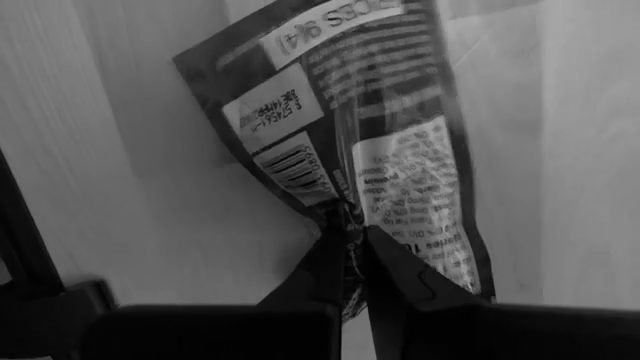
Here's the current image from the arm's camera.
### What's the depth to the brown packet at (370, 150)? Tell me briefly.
The distance from the camera to the brown packet at (370, 150) is 0.096 meters.

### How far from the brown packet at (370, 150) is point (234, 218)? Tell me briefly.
The real-world distance between point (234, 218) and the brown packet at (370, 150) is approximately 0.056 meters.

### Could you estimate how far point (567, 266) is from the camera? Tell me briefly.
The range from the camera to point (567, 266) is 0.120 meters.

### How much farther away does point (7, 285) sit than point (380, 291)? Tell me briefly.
From the viewpoint, point (7, 285) is farther than point (380, 291) by approximately 0.050 meters.

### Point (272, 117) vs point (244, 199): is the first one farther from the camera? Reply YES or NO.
NO.

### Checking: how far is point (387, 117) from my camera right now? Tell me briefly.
The range from the camera to point (387, 117) is 0.094 meters.

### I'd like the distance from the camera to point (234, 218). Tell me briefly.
Point (234, 218) lies at roughly 0.118 meters from the camera.

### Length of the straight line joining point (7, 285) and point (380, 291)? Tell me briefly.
The actual distance between point (7, 285) and point (380, 291) is close to 0.147 meters.

